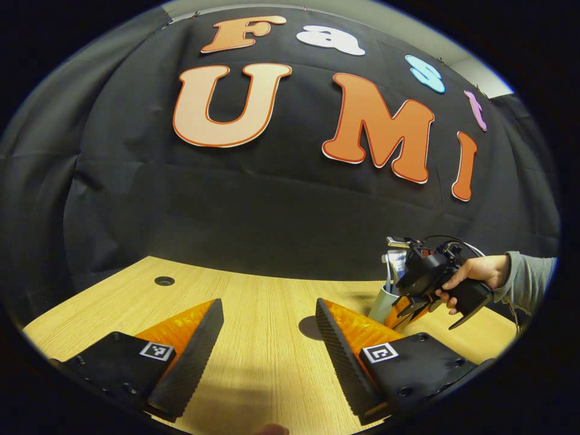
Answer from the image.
**does the surface at (147, 129) sit closer to the lens than the surface at (154, 228) does**
yep

**How far back from the lens is the surface at (300, 256)? Measure in inches. Number only.**
21.9

**How far away does the surface at (156, 249) sit from the point where this was shot? Measure in inches. Number only.**
19.9

**How far does the surface at (145, 246) lie from the point of view of this shot? Measure in inches. Number only.**
19.5

**What's the z-distance of the surface at (213, 249) from the camera? Measure in inches. Number only.**
20.6

**Camera distance of the surface at (319, 252)? Measure in inches. Number only.**
21.9

